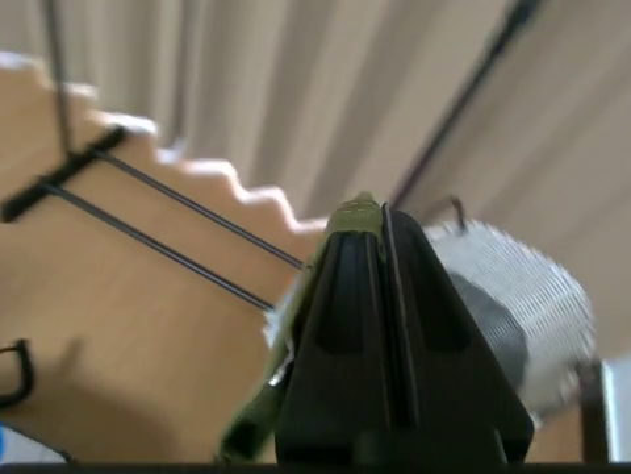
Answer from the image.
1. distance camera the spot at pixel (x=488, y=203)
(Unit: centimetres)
97.7 centimetres
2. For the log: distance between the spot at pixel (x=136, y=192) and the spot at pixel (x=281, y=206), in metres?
0.391 metres
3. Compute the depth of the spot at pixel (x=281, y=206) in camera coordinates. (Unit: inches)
50.0 inches
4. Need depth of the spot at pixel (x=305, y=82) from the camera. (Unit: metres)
0.986 metres
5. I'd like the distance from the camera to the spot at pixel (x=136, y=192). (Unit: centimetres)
115.2 centimetres
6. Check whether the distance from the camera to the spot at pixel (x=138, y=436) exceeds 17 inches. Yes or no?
Yes
